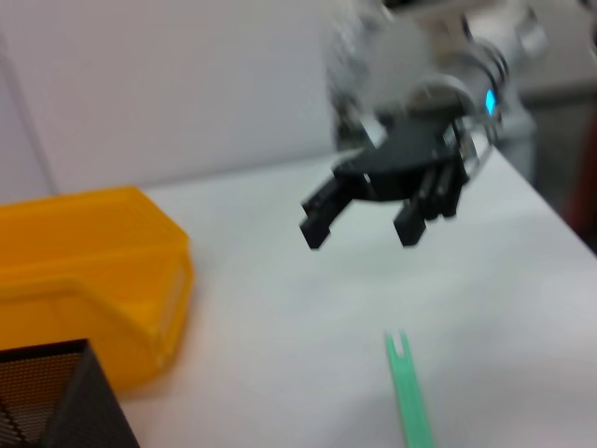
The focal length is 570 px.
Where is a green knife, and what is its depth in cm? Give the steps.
Position in the image: (409, 393)
Edge pixels: (396, 394), (420, 388)
Apparent size = sqrt((420 - 396)^2 + (394 - 388)^2) = 25 px
Physical size ≈ 1.7 cm
Depth = focal length * physical size / apparent size = 570 * 1.7 / 25 = 38.8 cm
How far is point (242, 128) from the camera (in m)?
0.774
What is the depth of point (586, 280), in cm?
45.7
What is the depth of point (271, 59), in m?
0.736
